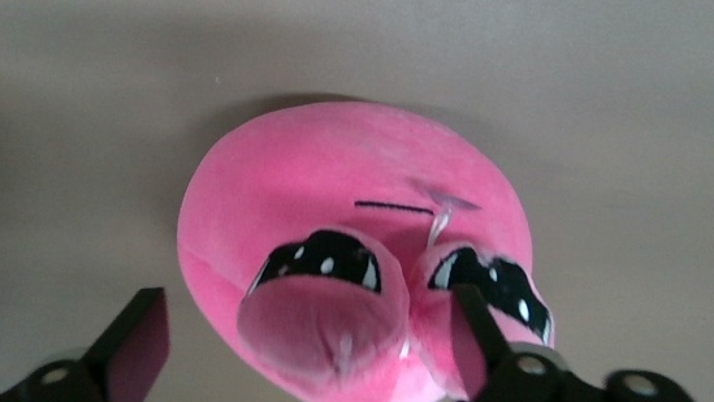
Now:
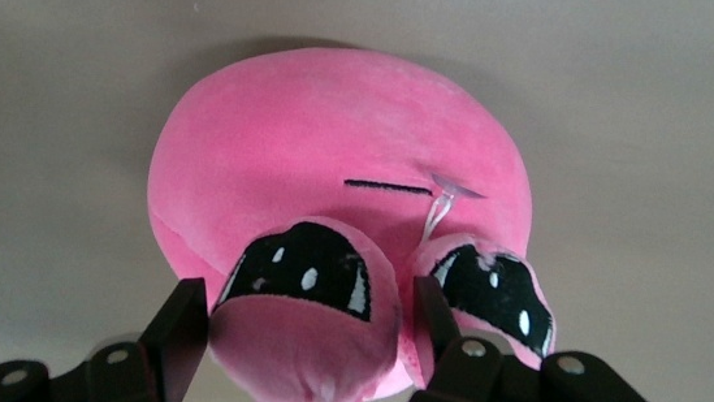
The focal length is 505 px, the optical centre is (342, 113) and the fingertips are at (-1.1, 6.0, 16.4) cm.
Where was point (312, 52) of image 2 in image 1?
[324, 104]
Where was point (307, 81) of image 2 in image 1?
[320, 124]
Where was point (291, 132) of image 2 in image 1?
[307, 163]
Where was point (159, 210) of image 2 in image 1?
[188, 243]
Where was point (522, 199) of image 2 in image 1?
[517, 223]
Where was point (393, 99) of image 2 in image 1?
[395, 137]
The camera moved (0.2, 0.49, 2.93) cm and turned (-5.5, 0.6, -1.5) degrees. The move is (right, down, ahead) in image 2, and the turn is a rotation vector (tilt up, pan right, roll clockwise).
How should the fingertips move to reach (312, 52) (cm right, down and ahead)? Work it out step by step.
Same point in image 1: (324, 104)
Lens distortion: small
With the camera's turn undone = (324, 104) rotated by (5.5, -0.6, 1.5) degrees = (319, 55)
Shift in x = 319 - 312 = 7 px, too small to triangulate
Depth by eye ~ 25.8 cm
Right of the camera = (x - centre x) * depth / focal length = (312 - 342) * 25.8 / 505 = -1.5 cm
Down from the camera = (y - centre y) * depth / focal length = (52 - 113) * 25.8 / 505 = -3.1 cm
Offset = (right, down, depth) - fingertips = (-1.5, -3.1, 25.8) - (-1.1, 6.0, 16.4) = (-0.4, -9.1, 9.4) cm
Between the fingers? no
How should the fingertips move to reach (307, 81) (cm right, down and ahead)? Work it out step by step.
Same point in image 1: (320, 124)
Lens distortion: small
With the camera's turn undone = (320, 124) rotated by (5.5, -0.6, 1.5) degrees = (315, 75)
Shift in x = 315 - 307 = 8 px, too small to triangulate
Depth by eye ~ 22.7 cm
Right of the camera = (x - centre x) * depth / focal length = (307 - 342) * 22.7 / 505 = -1.6 cm
Down from the camera = (y - centre y) * depth / focal length = (81 - 113) * 22.7 / 505 = -1.4 cm
Offset = (right, down, depth) - fingertips = (-1.6, -1.4, 22.7) - (-1.1, 6.0, 16.4) = (-0.5, -7.4, 6.3) cm
Between the fingers? no
